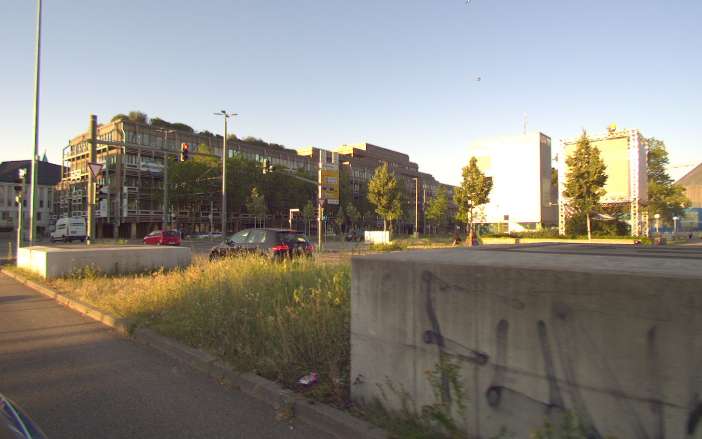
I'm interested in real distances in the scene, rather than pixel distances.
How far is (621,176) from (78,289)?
3399 centimetres

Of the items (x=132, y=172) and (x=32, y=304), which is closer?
(x=32, y=304)

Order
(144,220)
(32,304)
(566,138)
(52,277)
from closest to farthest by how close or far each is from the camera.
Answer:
(32,304)
(52,277)
(566,138)
(144,220)

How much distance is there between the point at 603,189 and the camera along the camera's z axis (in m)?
21.8

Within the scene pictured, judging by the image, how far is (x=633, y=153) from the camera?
30000mm

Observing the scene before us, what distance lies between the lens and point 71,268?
33.8ft

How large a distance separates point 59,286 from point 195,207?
72.4m

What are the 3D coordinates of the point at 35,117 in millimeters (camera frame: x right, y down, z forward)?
(-15486, -4860, 19892)

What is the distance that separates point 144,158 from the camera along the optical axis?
3028 inches

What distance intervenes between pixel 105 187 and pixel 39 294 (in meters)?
73.4

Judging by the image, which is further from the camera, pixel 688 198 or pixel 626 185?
pixel 688 198

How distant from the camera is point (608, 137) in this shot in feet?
103

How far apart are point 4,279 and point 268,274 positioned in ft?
28.2

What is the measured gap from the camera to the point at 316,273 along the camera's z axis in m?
7.21

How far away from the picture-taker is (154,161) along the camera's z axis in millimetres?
77402

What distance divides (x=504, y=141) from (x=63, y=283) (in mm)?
52769

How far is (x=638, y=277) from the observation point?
196cm

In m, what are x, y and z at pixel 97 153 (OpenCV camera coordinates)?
(-47.97, -12.14, 76.77)

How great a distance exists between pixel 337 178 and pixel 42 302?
1049 inches

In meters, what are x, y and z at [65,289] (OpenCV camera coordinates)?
(-6.15, 1.47, 8.75)

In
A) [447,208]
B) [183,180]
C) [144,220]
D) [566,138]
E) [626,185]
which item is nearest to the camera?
[626,185]

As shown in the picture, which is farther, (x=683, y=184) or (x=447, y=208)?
(x=683, y=184)

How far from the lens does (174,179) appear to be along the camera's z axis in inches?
2741
